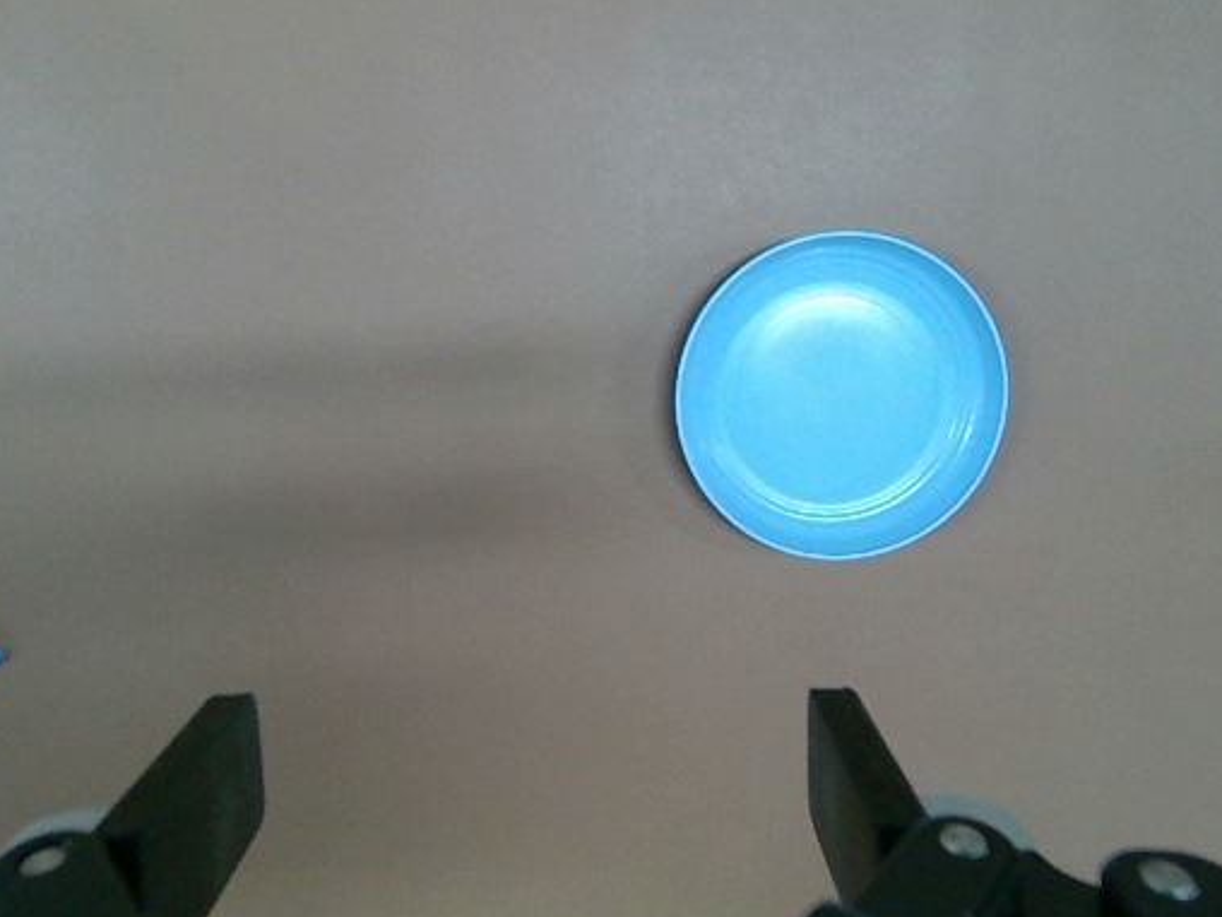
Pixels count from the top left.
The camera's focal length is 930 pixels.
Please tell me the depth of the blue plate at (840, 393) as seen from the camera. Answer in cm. Around 56.5 cm.
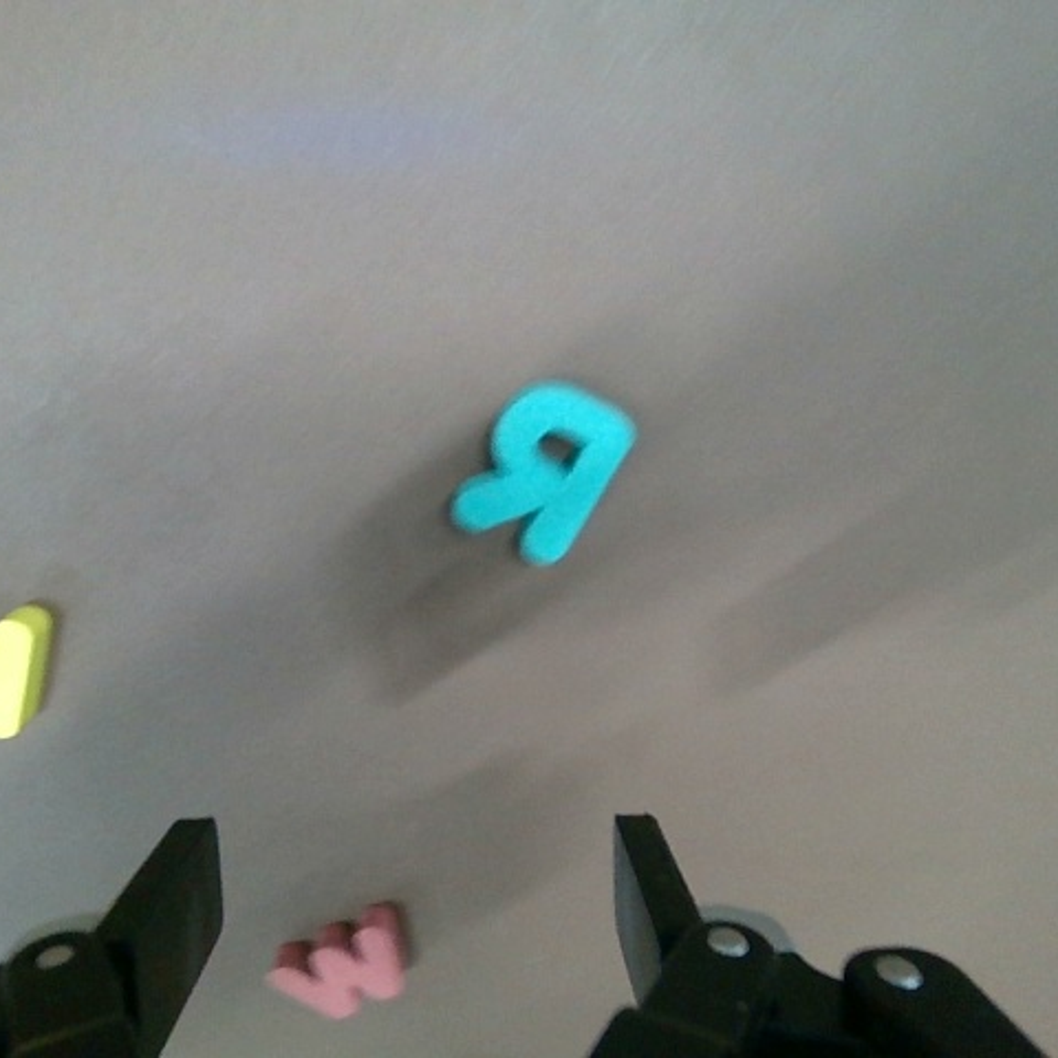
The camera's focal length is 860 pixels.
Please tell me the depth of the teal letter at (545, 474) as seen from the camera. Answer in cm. Around 17.3 cm.
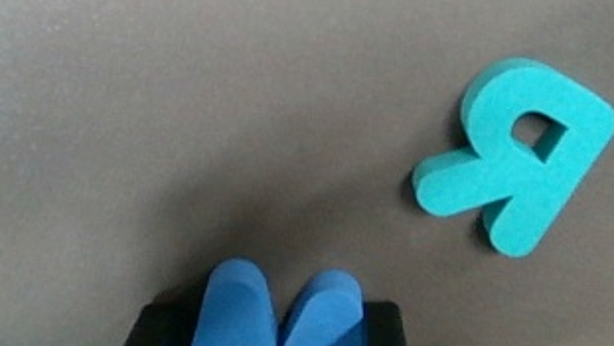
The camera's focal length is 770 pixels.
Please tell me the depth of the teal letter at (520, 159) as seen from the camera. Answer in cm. Around 14.0 cm.
